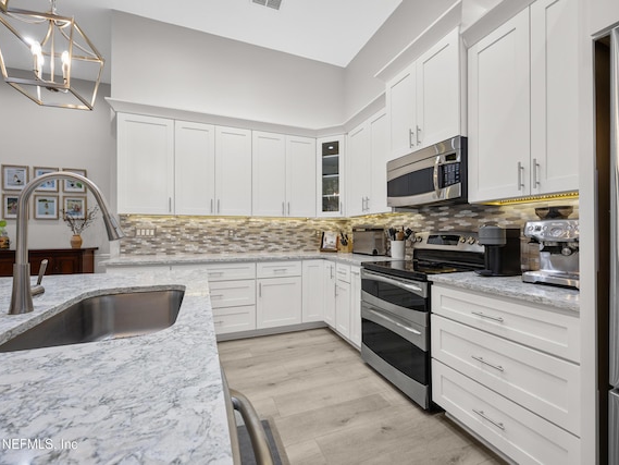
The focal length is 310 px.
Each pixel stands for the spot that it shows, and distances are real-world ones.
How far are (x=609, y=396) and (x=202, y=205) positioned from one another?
3.35 m

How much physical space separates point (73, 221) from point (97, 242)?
1.37 feet

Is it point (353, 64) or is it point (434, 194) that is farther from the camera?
point (353, 64)

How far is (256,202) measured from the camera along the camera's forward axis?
367 centimetres

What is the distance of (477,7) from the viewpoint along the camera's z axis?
200 centimetres

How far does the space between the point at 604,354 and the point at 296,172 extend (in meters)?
3.26

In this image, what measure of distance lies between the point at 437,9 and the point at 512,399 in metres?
3.11

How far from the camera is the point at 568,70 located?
1.53 m

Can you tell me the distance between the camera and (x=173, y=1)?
10.4ft

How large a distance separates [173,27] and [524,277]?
167 inches

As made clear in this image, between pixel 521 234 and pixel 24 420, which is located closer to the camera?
pixel 24 420

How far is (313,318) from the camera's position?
3614 mm

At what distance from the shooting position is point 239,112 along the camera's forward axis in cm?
393

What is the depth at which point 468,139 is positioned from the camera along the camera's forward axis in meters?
2.09

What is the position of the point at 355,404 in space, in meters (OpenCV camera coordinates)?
(0.31, 1.18, 2.13)

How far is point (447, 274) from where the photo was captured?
1.98 metres

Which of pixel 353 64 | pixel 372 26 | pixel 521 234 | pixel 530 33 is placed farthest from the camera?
pixel 353 64

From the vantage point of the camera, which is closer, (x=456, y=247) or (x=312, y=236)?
(x=456, y=247)

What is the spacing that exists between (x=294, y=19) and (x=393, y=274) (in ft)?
9.83

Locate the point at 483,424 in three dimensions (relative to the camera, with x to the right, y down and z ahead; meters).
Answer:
(0.92, 1.01, 1.64)

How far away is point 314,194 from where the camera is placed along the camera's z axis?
12.9 ft

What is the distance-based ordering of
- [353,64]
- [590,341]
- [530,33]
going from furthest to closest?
[353,64], [530,33], [590,341]

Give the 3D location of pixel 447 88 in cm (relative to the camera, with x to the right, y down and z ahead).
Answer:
(96, -100, 217)
